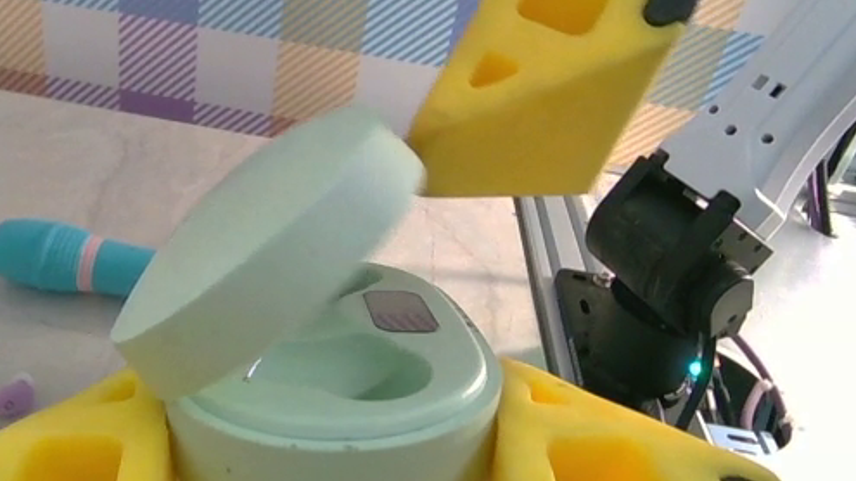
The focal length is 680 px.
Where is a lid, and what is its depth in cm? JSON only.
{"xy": [272, 244], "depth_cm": 6.5}
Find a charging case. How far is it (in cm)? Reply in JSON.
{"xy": [376, 417], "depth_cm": 6.3}
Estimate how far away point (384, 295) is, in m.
0.09
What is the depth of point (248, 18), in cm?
71.1
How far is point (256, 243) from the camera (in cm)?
6.6
